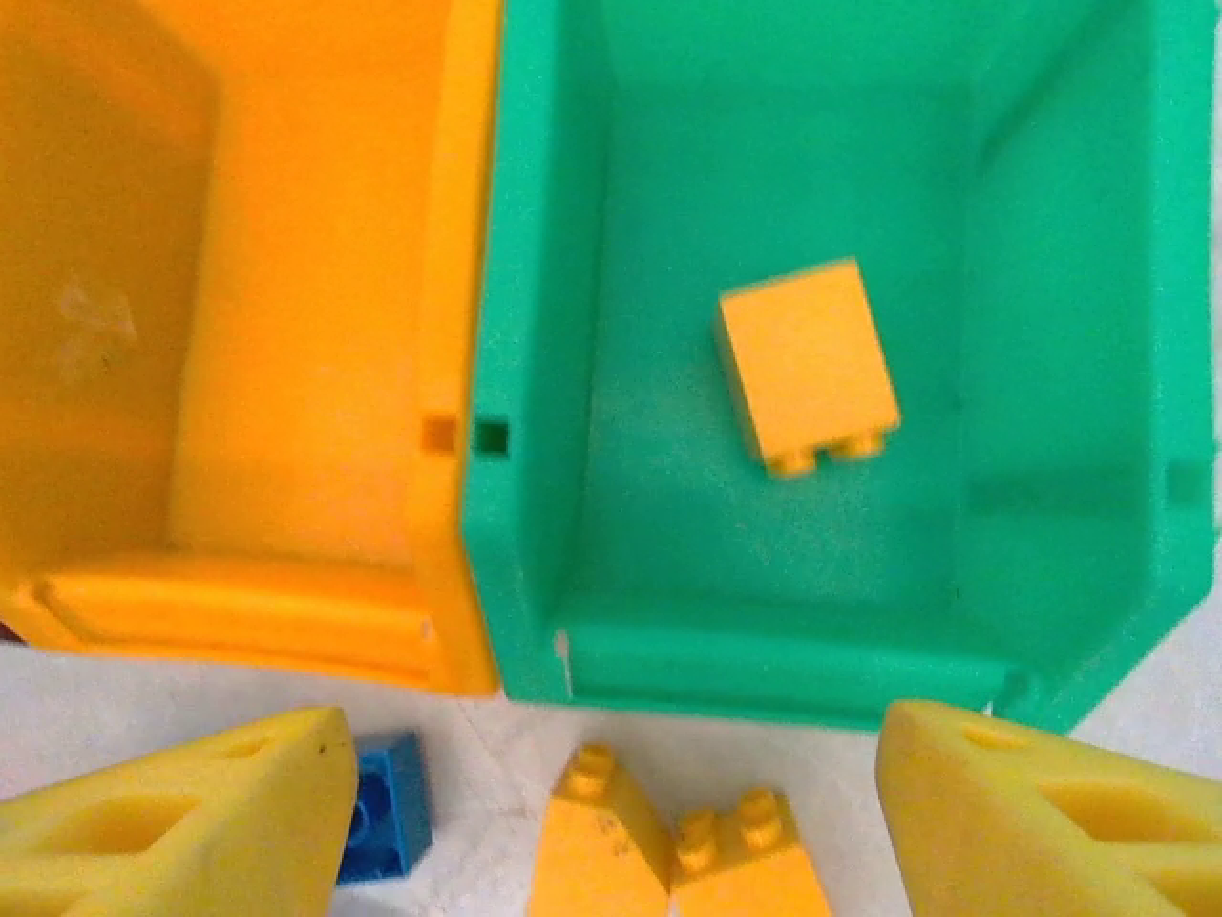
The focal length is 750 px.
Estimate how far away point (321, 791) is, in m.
0.08
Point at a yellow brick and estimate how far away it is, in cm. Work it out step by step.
Pixel: (745, 864)
Endpoints: (676, 853), (804, 853)
Apparent size = 804 - 676 = 128 px
Real size ~ 2.9 cm
Distance from the camera = focal length * real size / apparent size = 750 * 2.9 / 128 = 17.0 cm
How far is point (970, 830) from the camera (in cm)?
7.1
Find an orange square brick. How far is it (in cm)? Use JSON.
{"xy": [804, 362], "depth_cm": 16.8}
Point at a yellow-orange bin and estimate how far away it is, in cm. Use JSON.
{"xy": [243, 186], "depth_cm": 22.1}
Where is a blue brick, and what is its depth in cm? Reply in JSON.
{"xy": [392, 831], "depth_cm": 19.0}
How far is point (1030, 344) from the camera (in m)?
0.16
